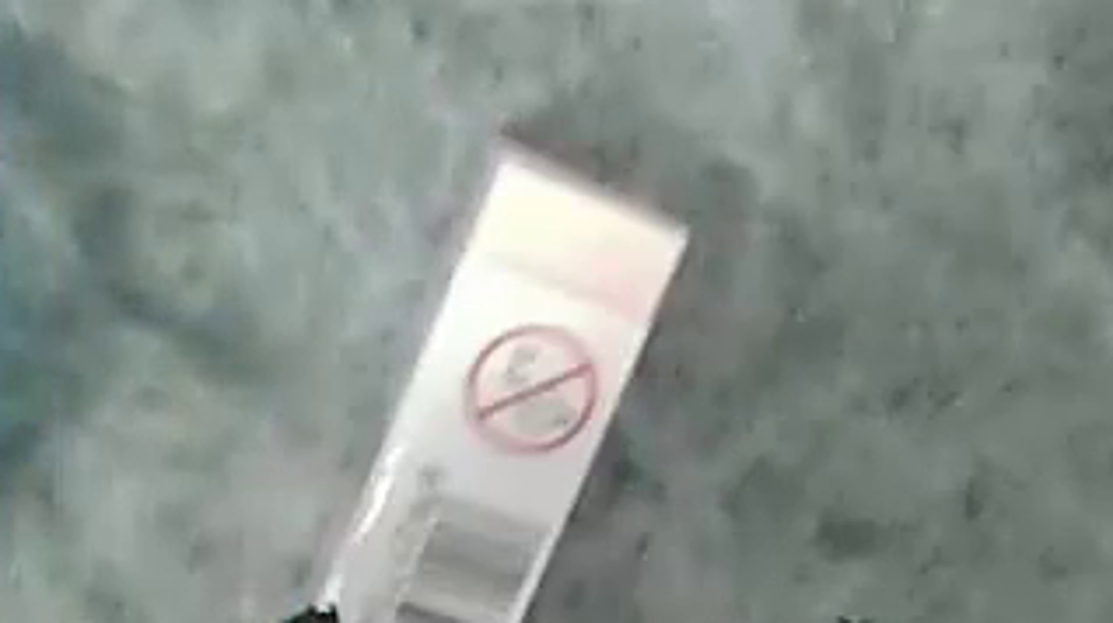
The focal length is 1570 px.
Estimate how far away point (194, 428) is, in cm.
14.9
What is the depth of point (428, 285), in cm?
14.7
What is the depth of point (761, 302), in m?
0.148
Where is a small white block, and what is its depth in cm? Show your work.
Pixel: (484, 498)
Endpoints: (368, 482), (548, 559)
Span in the image = √((548 − 368)² + (559 − 482)²) = 196 px
Actual span ≈ 1.9 cm
Depth = focal length × actual span / span in the image = 1570 × 1.9 / 196 = 15.2 cm
